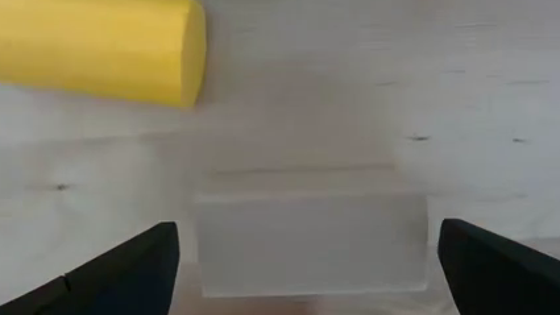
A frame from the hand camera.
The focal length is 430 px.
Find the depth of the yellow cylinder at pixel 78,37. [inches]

about 4.3 inches

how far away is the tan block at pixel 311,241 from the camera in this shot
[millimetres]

about 120 millimetres

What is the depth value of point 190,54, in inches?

about 4.6 inches

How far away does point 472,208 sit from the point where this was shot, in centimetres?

about 14.3 centimetres

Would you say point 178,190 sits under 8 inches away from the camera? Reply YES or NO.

YES

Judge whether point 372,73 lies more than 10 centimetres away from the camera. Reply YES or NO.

YES

